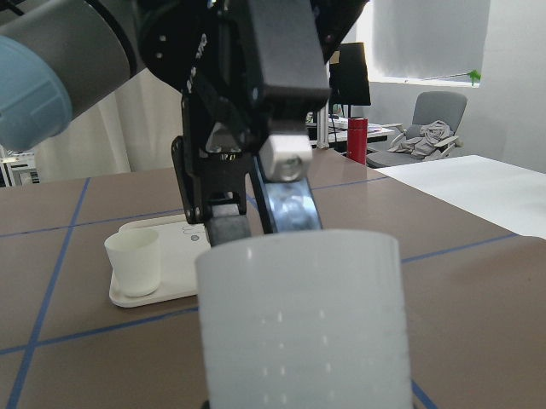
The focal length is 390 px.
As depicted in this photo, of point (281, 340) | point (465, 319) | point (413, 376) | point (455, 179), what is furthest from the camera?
point (455, 179)

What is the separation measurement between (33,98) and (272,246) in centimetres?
25.4

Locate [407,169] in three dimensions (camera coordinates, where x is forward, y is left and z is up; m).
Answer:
(1.494, -0.505, 0.129)

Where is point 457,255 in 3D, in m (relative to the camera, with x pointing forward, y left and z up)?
(0.660, -0.307, -0.087)

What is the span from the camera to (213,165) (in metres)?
0.245

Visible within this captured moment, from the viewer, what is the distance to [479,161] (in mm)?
1559

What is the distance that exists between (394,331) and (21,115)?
286 mm

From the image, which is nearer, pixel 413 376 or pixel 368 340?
pixel 368 340

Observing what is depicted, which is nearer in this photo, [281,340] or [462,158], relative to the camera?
[281,340]

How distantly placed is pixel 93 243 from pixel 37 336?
278 mm

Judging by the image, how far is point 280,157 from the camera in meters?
0.153

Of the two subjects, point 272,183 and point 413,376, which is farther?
point 413,376

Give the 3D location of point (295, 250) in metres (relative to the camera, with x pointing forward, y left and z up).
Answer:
(0.108, -0.006, -0.013)

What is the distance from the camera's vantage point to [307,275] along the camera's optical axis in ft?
0.355

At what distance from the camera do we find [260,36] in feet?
0.509

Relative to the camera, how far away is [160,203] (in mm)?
963

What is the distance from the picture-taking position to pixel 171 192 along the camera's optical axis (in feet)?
3.405

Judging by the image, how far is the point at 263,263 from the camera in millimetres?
109

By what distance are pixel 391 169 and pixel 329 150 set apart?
259mm

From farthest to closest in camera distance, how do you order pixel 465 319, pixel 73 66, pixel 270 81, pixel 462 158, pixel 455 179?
pixel 462 158 → pixel 455 179 → pixel 465 319 → pixel 73 66 → pixel 270 81

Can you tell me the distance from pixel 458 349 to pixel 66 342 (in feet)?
1.560

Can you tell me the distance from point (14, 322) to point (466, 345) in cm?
58.4

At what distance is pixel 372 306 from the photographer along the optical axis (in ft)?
0.374
